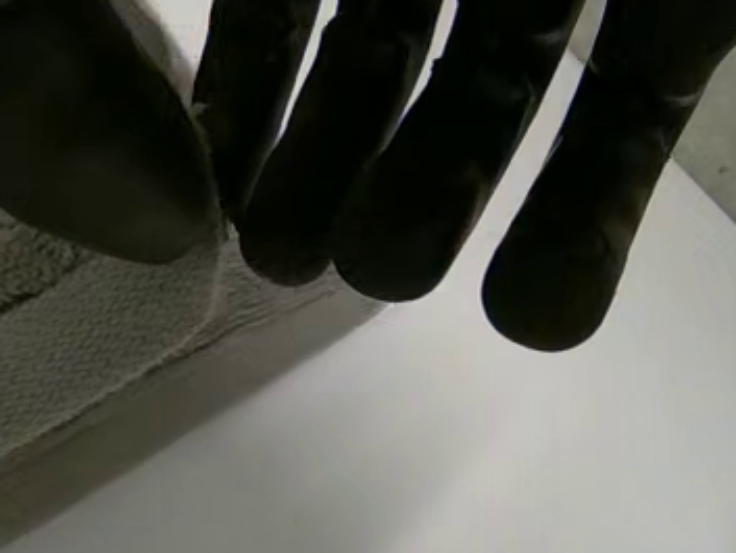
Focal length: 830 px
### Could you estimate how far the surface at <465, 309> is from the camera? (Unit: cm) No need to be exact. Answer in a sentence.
The surface at <465, 309> appears at a camera distance of 34 centimetres.

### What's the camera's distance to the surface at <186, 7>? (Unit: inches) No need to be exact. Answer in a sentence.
Looking through the camera, the surface at <186, 7> is about 16 inches away.

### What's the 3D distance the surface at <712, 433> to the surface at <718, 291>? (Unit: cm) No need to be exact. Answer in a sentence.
The vector from the surface at <712, 433> to the surface at <718, 291> has a length of 14 centimetres.

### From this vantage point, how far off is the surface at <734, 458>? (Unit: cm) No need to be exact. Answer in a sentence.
The surface at <734, 458> is at a depth of 41 centimetres.

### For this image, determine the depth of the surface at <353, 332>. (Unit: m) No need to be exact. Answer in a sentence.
Along the camera's viewing axis, the surface at <353, 332> is 0.30 metres out.

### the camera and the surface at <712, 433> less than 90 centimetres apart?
yes

